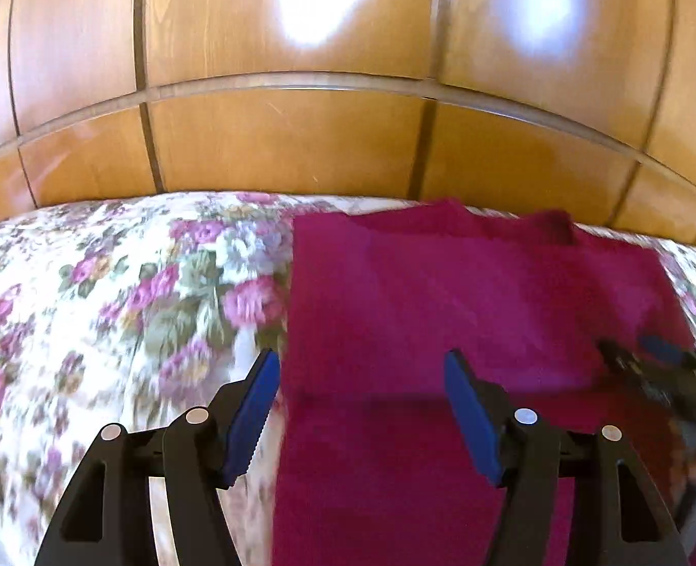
Q1. Tell me the distance from the viewpoint to the magenta garment at pixel (465, 302). Give it in m. Leave out the unit.
A1. 0.203

Q2. Is the separation between the surface at (532, 178) and the camera under 0.3 m? Answer yes or no.
A2. no

Q3. From where this photo was taken, how far away is the floral bedspread at pixel (108, 302) (m)? Leave out the unit.
A3. 0.218

Q4. Which is closer to where the photo was taken from, the surface at (271, 276) or the surface at (239, 510)?
A4. surface at (239, 510)

